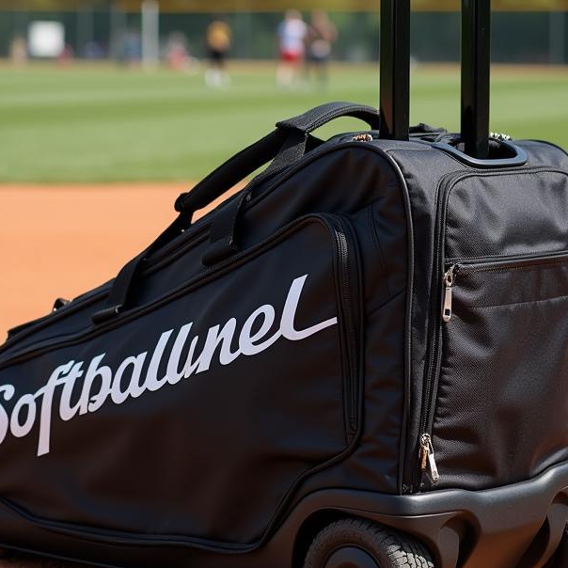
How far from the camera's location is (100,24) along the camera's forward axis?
162 ft

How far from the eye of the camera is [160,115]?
20170 millimetres

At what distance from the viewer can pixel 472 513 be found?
2.51 m

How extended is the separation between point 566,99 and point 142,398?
900 inches

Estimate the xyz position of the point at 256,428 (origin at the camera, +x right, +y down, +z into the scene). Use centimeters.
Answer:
(-5, 28, 260)

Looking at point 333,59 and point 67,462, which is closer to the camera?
point 67,462

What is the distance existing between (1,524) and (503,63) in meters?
40.1

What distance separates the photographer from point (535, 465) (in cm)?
269

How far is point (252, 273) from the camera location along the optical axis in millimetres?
2629

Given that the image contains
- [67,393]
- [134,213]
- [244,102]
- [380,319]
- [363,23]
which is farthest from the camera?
[363,23]

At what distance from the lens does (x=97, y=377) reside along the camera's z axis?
9.44 ft

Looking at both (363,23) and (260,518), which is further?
(363,23)

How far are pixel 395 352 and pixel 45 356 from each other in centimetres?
97

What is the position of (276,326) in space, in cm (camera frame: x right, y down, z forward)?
(-1, 8, 256)

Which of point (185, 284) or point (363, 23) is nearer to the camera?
point (185, 284)

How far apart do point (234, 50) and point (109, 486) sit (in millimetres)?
44493

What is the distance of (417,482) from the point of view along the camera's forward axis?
246 cm

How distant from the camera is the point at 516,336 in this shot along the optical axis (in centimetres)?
258

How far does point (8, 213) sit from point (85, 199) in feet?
3.27

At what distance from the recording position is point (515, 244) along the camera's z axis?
2552mm

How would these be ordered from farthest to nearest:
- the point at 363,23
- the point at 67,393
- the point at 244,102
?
1. the point at 363,23
2. the point at 244,102
3. the point at 67,393

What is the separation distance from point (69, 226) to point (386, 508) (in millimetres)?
6791

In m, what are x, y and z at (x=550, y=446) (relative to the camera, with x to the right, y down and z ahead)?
(0.55, 0.33, 2.73)
